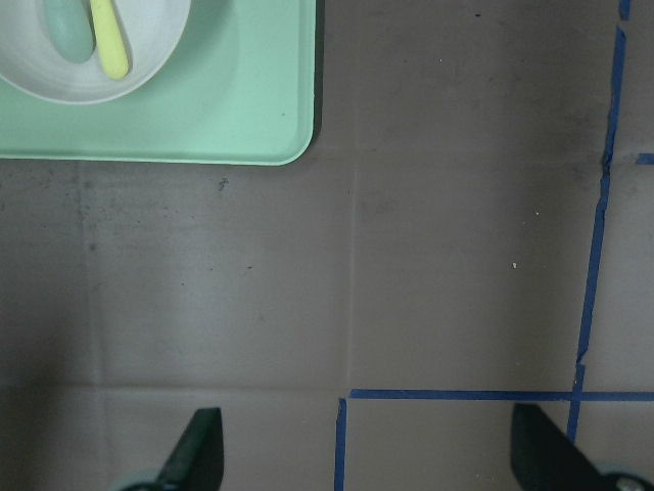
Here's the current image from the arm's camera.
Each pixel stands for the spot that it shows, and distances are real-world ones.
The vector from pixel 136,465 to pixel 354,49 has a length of 0.459 m.
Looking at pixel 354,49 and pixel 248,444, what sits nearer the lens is pixel 354,49.
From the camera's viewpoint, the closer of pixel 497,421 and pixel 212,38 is pixel 212,38.
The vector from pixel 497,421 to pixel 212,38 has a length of 0.456 m.
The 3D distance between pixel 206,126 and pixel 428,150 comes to 0.200 m.
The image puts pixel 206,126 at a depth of 0.422 m.
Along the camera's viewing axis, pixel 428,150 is 0.430 m out.
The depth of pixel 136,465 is 0.486 m.
